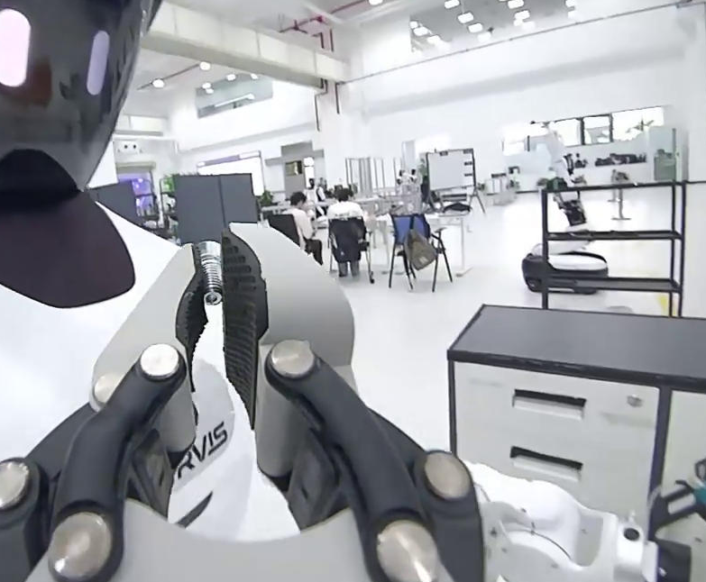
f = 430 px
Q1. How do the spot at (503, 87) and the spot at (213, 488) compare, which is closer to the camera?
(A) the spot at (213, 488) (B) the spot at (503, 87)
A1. A

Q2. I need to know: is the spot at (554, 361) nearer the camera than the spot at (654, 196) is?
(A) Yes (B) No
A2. A

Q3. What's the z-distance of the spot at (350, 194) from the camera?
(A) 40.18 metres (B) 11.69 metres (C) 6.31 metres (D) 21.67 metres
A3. C

